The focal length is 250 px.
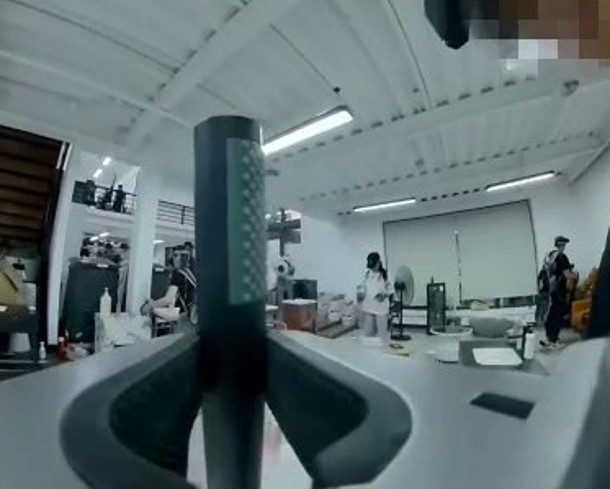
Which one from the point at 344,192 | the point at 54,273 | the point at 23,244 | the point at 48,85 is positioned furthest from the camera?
the point at 344,192

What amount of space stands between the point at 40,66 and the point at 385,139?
314.9 cm

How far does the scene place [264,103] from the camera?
6.717ft

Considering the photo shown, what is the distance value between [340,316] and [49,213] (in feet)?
19.787

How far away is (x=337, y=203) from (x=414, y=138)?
2285mm

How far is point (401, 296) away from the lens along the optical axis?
4928mm

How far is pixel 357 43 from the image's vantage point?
4.811 feet

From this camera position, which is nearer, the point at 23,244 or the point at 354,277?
the point at 23,244

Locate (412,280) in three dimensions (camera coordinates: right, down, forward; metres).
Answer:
(2.085, 0.700, 4.871)

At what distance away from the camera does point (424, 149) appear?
3.174 m

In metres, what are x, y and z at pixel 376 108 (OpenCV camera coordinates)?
(0.766, -1.290, 2.270)

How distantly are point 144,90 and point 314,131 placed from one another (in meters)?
1.566

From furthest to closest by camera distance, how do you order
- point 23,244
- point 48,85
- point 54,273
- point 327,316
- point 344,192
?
point 327,316
point 344,192
point 23,244
point 54,273
point 48,85

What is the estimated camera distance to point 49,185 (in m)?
1.990

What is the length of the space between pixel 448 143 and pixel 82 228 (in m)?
5.208

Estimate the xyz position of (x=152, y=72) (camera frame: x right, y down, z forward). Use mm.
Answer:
(-1121, -1372, 1397)

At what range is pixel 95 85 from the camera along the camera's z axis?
1.124 m

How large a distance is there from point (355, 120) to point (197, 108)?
162.8 cm

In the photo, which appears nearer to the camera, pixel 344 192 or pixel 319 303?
pixel 344 192

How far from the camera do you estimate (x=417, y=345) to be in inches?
167.75

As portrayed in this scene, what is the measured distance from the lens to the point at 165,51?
1237 mm

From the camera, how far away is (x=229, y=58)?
1448mm

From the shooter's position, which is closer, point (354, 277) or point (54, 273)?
point (54, 273)
